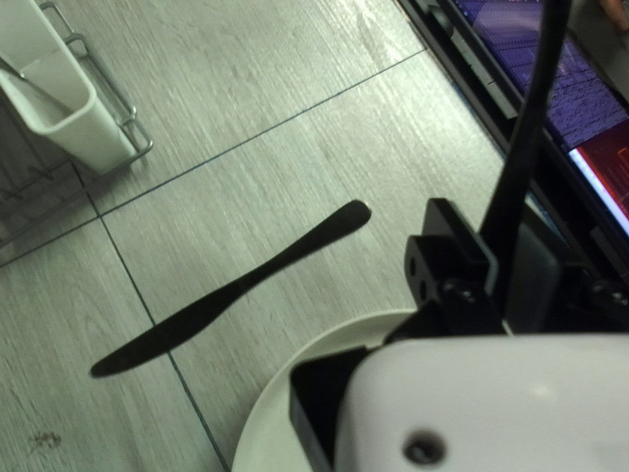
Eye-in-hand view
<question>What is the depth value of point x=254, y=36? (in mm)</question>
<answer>Point x=254, y=36 is at a depth of 402 mm.</answer>
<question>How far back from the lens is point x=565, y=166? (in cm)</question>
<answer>The distance from the camera to point x=565, y=166 is 38.0 cm.</answer>
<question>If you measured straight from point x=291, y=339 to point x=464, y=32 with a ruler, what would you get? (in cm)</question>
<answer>The direct distance between point x=291, y=339 and point x=464, y=32 works out to 29.1 cm.</answer>
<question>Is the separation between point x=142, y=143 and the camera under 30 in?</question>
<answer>Yes.</answer>
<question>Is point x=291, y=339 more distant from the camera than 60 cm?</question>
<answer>No.</answer>
